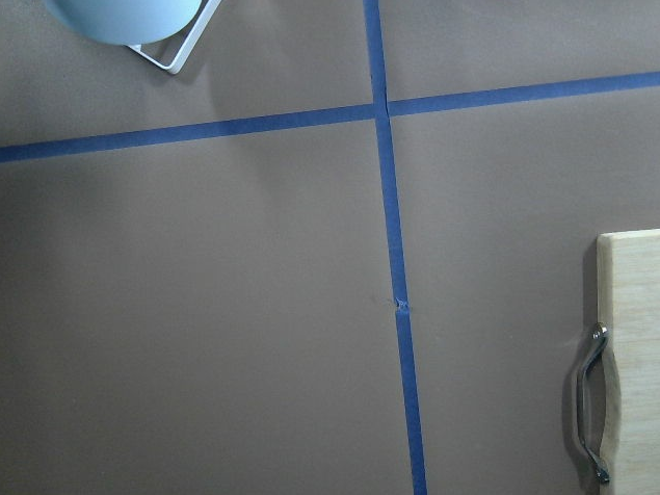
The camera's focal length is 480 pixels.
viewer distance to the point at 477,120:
325 millimeters
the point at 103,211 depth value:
325 millimeters
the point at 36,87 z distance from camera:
315 millimeters
